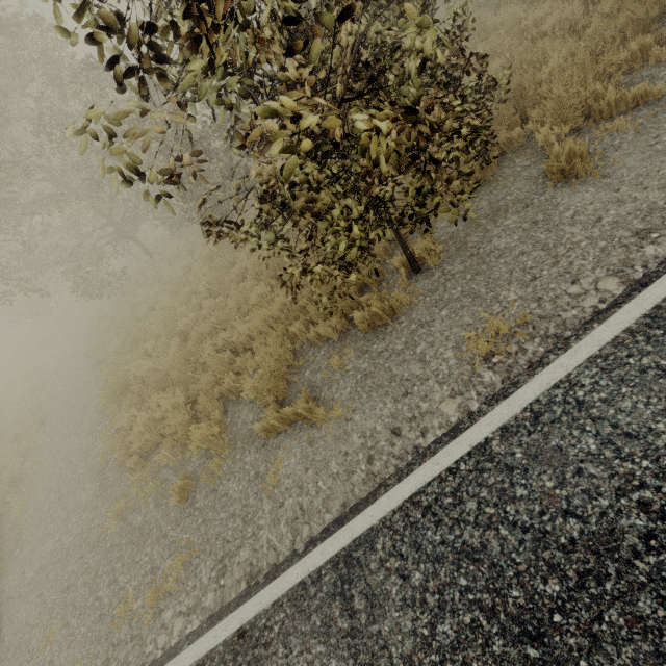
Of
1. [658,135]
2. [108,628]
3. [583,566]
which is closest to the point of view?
[583,566]

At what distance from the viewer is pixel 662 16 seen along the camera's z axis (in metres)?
5.54

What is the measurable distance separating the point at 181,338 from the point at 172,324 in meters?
1.07

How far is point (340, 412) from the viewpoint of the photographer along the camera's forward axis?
4289 millimetres

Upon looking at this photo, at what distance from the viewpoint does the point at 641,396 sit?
2.50 metres

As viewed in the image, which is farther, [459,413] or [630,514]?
[459,413]

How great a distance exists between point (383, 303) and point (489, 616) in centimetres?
372

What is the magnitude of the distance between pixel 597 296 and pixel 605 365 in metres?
0.89

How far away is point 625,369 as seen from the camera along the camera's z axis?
2.67 m

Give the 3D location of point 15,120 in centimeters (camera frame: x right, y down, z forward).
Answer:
(-1406, -941, 1473)

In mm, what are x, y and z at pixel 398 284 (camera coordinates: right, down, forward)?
(1022, -760, 5230)

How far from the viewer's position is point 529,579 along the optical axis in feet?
7.35

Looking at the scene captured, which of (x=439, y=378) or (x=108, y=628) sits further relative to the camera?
(x=108, y=628)

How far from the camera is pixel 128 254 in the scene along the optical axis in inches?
888

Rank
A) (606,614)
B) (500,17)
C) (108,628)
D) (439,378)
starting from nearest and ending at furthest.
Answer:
(606,614), (439,378), (108,628), (500,17)

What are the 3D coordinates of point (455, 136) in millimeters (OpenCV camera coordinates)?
(937, -1504, 2553)

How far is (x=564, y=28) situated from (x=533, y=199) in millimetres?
5254

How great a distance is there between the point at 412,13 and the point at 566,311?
297 centimetres

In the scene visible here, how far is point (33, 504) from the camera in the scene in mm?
8750

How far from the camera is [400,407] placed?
3.88 meters

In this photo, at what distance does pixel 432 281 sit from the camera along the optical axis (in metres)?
4.82

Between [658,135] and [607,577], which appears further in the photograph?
[658,135]

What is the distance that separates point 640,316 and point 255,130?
3.36m
